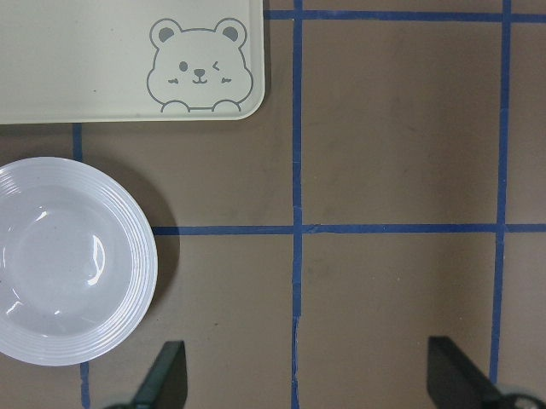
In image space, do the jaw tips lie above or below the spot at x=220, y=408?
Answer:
Above.
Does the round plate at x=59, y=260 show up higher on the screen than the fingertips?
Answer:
Yes.
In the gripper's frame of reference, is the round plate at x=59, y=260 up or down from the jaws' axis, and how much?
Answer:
3.7 cm down.
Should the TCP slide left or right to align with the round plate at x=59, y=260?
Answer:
Left.
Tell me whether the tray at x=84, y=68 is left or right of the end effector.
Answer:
Left.
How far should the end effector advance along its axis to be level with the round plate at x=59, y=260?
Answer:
About 28.6 cm.
